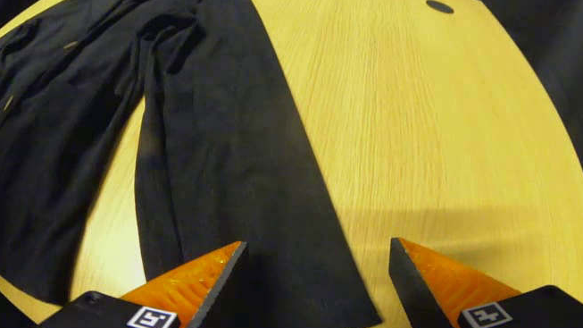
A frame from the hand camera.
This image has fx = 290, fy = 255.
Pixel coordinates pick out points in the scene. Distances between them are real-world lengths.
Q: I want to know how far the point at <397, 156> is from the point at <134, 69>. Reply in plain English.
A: Around 273 millimeters.
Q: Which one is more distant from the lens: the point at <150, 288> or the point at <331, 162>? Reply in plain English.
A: It would be the point at <331, 162>.
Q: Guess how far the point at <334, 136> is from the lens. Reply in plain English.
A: Its depth is about 221 millimeters.
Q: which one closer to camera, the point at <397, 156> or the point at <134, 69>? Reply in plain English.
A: It's the point at <397, 156>.
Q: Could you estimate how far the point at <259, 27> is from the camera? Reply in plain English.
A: Close to 314 millimeters.
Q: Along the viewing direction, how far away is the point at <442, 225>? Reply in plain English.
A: Roughly 180 millimeters from the viewpoint.
